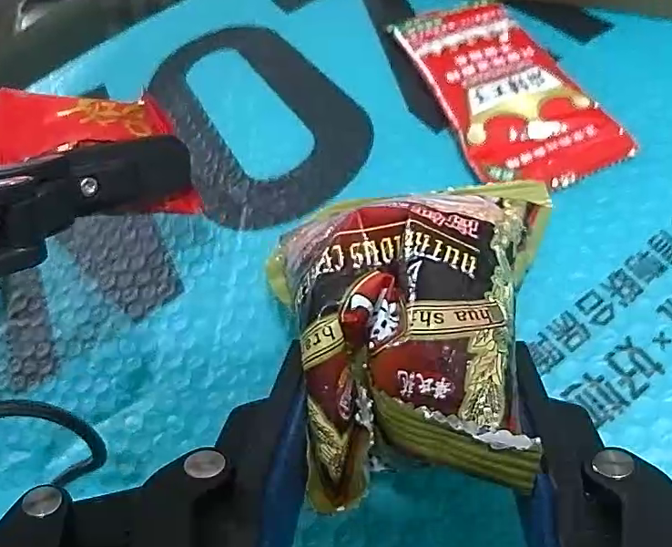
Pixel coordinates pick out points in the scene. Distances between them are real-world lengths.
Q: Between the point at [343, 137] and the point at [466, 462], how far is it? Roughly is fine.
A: 0.16 metres
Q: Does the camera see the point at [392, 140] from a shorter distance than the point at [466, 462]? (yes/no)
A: No
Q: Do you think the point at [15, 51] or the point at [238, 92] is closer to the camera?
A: The point at [238, 92]
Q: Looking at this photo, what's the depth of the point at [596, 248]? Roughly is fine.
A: 0.16 metres
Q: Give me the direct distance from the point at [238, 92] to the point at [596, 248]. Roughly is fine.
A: 0.19 metres
